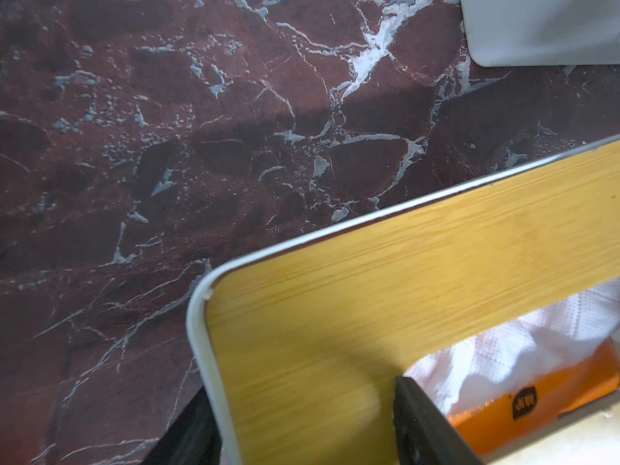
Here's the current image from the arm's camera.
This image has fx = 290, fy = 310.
Compute the left/right, up/down and forward/back components of the move to the orange pack at (x=489, y=426), in the hand frame. -> 7.0 cm right, 2.6 cm down and 0.4 cm forward to reach the orange pack at (x=489, y=426).
